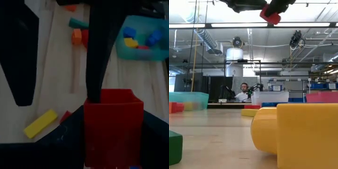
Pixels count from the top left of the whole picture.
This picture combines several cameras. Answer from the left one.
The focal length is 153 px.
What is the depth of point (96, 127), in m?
0.081
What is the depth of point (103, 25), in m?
0.076
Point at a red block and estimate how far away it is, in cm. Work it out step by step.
Location: (113, 123)
Endpoints: (84, 128), (141, 128)
Size in pixels = 141 - 84 = 57 px
True size ≈ 3.1 cm
Depth = focal length * true size / size in pixels = 153 * 3.1 / 57 = 8.3 cm
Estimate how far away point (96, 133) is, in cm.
8.1
